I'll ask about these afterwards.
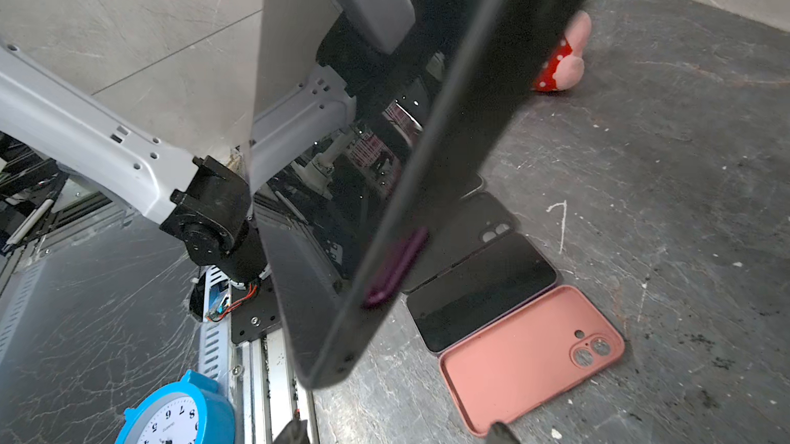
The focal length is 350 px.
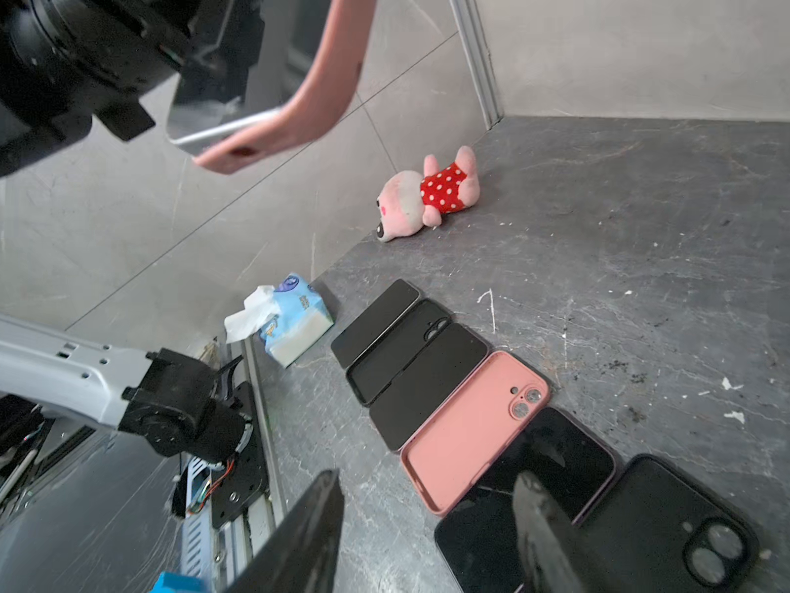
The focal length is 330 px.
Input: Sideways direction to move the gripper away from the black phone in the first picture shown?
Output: left
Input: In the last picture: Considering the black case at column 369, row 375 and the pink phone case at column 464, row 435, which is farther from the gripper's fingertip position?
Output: the black case
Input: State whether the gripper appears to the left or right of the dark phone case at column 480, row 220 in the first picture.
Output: left
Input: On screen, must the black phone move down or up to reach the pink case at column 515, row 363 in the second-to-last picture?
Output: down
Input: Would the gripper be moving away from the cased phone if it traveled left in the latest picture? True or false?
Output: false
